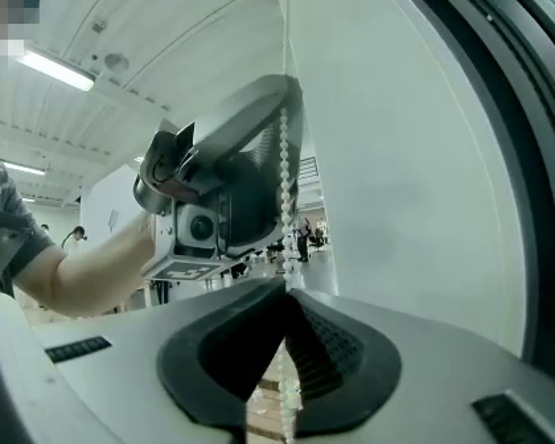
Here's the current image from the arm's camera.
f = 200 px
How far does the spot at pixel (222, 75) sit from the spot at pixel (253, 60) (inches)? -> Somewhere around 13.8 in.
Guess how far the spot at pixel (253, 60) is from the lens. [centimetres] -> It's 141.2 cm away.
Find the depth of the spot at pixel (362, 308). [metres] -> 0.084 m or so.
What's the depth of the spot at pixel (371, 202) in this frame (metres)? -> 0.231 m, roughly.
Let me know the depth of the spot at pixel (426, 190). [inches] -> It's about 7.9 in away.
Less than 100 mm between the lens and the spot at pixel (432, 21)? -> No.
